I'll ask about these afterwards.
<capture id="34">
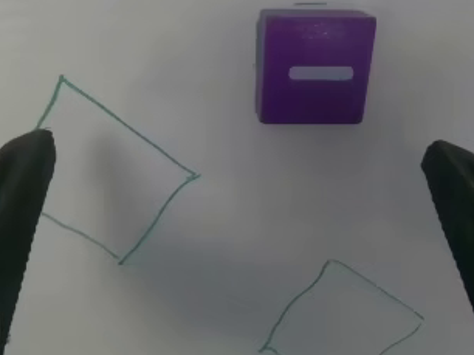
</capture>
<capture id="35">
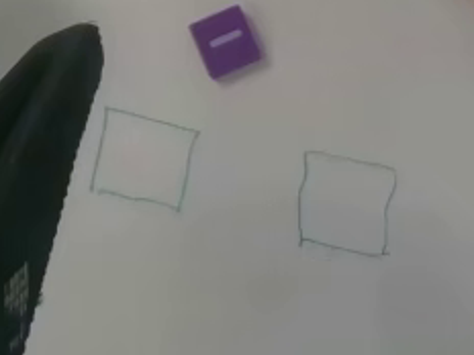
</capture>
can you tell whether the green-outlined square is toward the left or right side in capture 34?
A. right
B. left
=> B
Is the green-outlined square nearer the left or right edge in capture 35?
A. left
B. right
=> A
